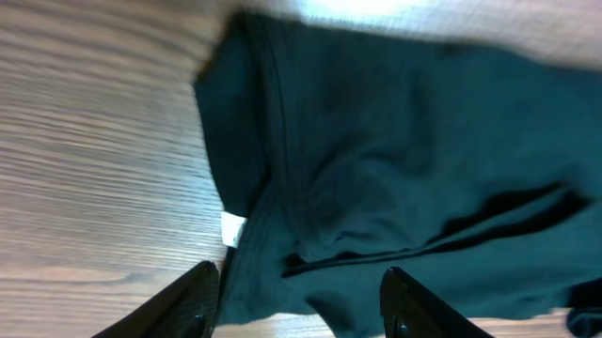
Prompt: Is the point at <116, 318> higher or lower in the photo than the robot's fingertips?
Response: lower

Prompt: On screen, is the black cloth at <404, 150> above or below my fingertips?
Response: above

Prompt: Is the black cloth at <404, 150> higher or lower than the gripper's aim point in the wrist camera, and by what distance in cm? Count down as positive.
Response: -1.1

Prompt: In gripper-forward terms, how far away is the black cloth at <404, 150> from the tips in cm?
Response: 7.7

